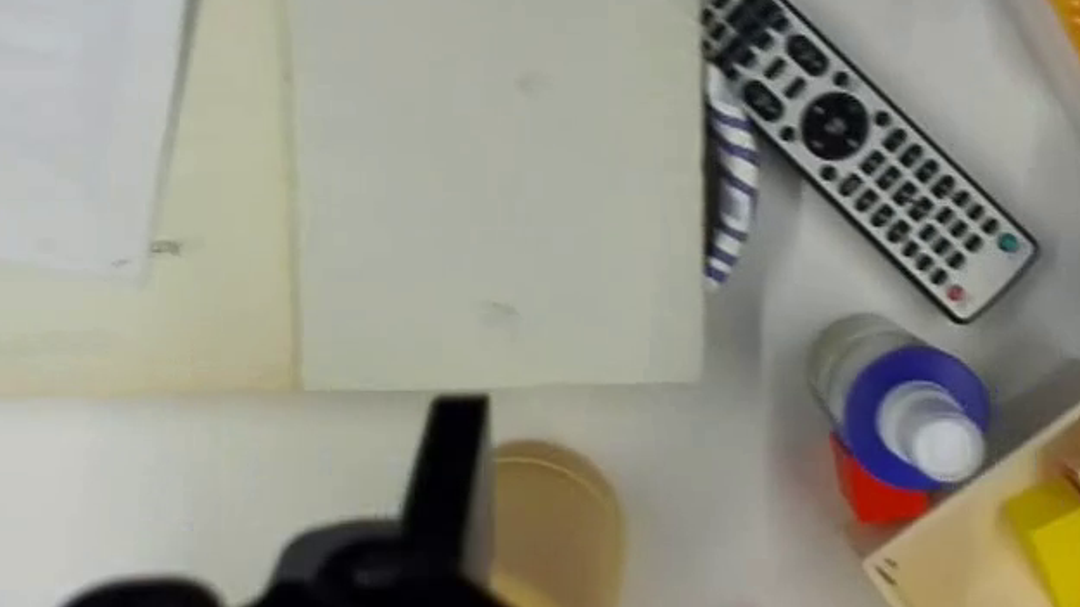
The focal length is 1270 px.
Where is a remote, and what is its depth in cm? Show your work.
Location: (868, 159)
Edge pixels: (802, 172), (880, 92)
Size in pixels = √((880 − 802)² + (172 − 92)²) = 112 px
Physical size ≈ 4.8 cm
Distance = focal length × physical size / size in pixels = 1270 × 4.8 / 112 = 54.4 cm
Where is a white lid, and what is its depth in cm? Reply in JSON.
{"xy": [930, 431], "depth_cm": 39.6}
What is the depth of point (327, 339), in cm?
54.6
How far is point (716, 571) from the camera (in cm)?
58.9
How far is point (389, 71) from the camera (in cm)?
54.0
